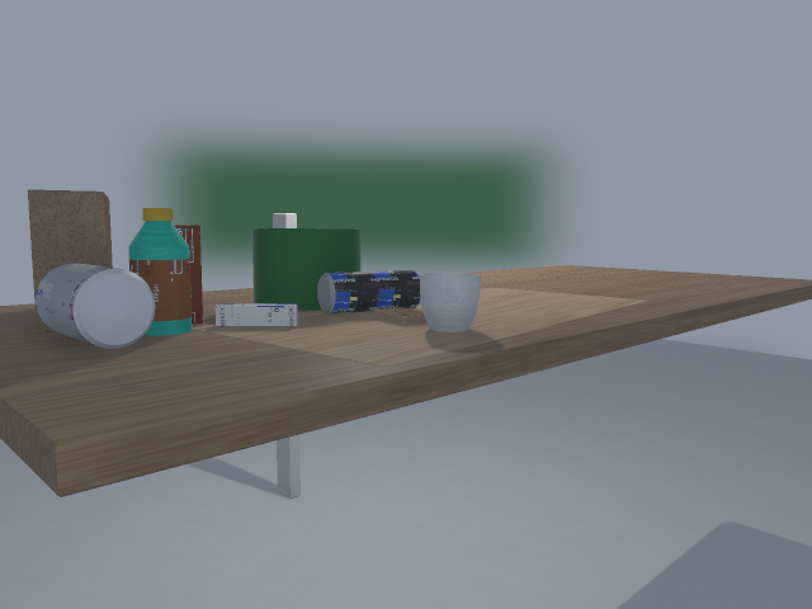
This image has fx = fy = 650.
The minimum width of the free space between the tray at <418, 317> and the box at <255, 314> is 10 centimetres.
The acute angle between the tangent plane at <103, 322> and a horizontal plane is 90°.
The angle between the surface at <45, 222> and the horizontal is 90°.
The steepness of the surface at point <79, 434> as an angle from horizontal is 2°.
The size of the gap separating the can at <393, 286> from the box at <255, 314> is 7 centimetres.
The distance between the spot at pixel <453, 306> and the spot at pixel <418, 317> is 8 centimetres.
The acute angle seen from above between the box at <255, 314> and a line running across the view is 3°.
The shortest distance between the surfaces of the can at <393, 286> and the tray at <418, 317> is 3 centimetres.
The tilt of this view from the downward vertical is 83°.
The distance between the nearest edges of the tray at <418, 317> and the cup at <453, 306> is 2 centimetres.
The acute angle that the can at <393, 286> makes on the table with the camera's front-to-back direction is 61°.
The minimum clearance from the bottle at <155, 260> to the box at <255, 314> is 3 centimetres.
